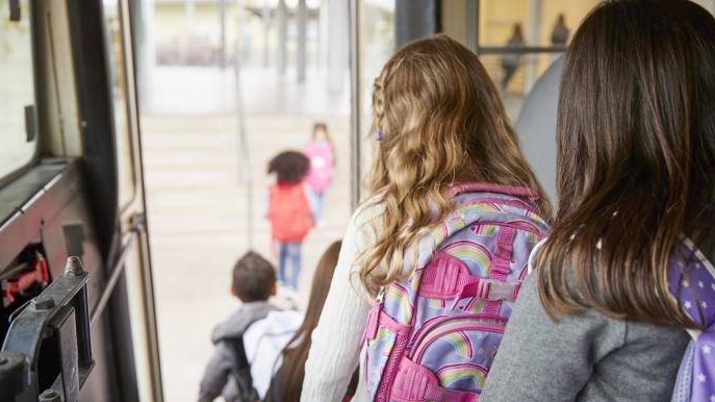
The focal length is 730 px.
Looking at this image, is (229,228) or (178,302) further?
(229,228)

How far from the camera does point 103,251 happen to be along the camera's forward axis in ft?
8.96

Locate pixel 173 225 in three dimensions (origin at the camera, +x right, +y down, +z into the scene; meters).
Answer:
(-2.25, 0.30, 8.93)

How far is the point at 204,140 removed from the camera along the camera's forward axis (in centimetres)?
1165

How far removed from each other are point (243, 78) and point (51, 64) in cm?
1329

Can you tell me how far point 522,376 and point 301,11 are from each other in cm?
357

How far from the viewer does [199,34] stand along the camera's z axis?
655 inches

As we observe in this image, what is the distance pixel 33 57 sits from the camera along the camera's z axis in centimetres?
251

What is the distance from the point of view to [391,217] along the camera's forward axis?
4.84ft

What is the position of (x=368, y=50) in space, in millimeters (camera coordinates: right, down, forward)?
(47, -622, 3036)

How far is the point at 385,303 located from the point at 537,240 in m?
0.32

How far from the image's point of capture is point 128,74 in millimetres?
3048

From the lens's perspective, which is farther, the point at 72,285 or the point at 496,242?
the point at 496,242

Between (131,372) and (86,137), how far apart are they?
931 mm

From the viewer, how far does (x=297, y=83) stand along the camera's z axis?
43.0 ft

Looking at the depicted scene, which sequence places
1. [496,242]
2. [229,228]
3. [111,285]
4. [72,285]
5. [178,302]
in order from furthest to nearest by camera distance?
[229,228], [178,302], [111,285], [496,242], [72,285]

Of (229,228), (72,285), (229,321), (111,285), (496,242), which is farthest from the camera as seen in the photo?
(229,228)

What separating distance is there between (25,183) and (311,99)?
1025 cm

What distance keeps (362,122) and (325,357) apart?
163 cm

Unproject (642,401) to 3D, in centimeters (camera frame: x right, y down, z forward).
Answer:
(39, 28, 101)

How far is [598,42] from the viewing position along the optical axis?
107 cm

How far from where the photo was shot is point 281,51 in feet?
27.1
